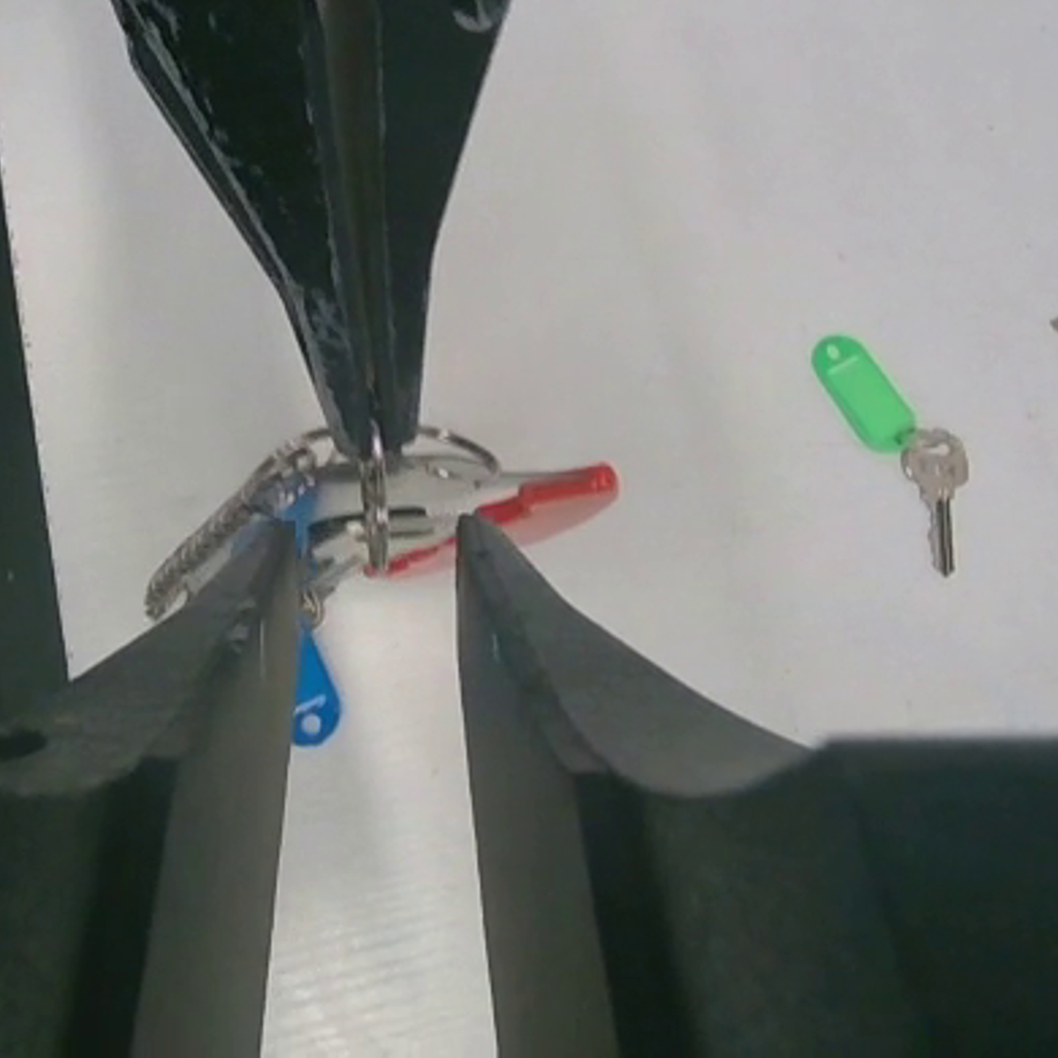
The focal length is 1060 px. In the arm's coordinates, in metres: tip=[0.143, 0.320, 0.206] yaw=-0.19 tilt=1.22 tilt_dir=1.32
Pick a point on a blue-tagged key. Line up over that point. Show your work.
Blue-tagged key: pixel (318, 698)
Where the gripper would land: (295, 678)
Error right in the image ≈ 0.007 m
Error up in the image ≈ -0.006 m
Image right, in the arm's axes = (cos(yaw), sin(yaw)) = (cos(-0.19), sin(-0.19)) = (0.982, -0.189)
Image up, in the arm's axes = (-sin(yaw), cos(yaw)) = (0.189, 0.982)
Move = error right × image right + error up × image up = 0.007 × (0.982, -0.189) + (-0.006) × (0.189, 0.982) = (0.006, -0.007) m
Goal = tip + move = (0.143, 0.320) + (0.006, -0.007) = (0.149, 0.313) m
Length of the move = √(0.006² + (-0.007)²) = 0.009 m
Already lined up (within 0.02 m)? 0.009 < 0.02, so yes
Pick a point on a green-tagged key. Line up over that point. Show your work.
Green-tagged key: pixel (850, 373)
Where the gripper would land: (295, 678)
Error right in the image ≈ 0.200 m
Error up in the image ≈ 0.110 m
Image right, in the arm's axes = (cos(yaw), sin(yaw)) = (cos(-0.19), sin(-0.19)) = (0.982, -0.189)
Image up, in the arm's axes = (-sin(yaw), cos(yaw)) = (0.189, 0.982)
Move = error right × image right + error up × image up = 0.200 × (0.982, -0.189) + 0.110 × (0.189, 0.982) = (0.217, 0.070) m
Goal = tip + move = (0.143, 0.320) + (0.217, 0.070) = (0.360, 0.390) m
Length of the move = √(0.217² + 0.070²) = 0.228 m
Already lined up (within 0.02 m)? 0.228 ≥ 0.02, so no
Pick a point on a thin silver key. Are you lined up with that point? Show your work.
Thin silver key: pixel (934, 459)
Where the gripper would land: (295, 678)
Error right in the image ≈ 0.229 m
Error up in the image ≈ 0.079 m
Image right, in the arm's axes = (cos(yaw), sin(yaw)) = (cos(-0.19), sin(-0.19)) = (0.982, -0.189)
Image up, in the arm's axes = (-sin(yaw), cos(yaw)) = (0.189, 0.982)
Move = error right × image right + error up × image up = 0.229 × (0.982, -0.189) + 0.079 × (0.189, 0.982) = (0.240, 0.034) m
Goal = tip + move = (0.143, 0.320) + (0.240, 0.034) = (0.383, 0.354) m
Length of the move = √(0.240² + 0.034²) = 0.242 m
Lined up (within 0.02 m)? 0.242 ≥ 0.02, so no
